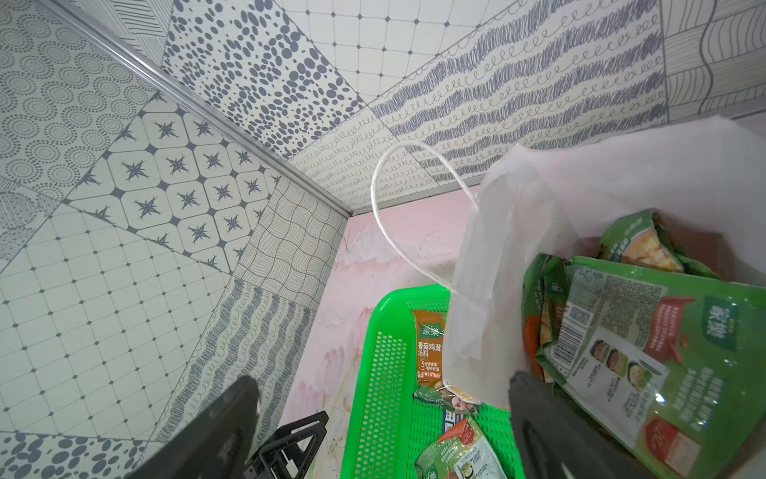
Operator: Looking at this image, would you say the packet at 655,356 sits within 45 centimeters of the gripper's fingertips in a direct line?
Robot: yep
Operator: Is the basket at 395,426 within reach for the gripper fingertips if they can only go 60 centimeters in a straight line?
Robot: yep
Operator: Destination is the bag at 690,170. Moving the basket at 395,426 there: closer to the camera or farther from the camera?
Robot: closer
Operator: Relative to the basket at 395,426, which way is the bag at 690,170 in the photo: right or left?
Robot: right
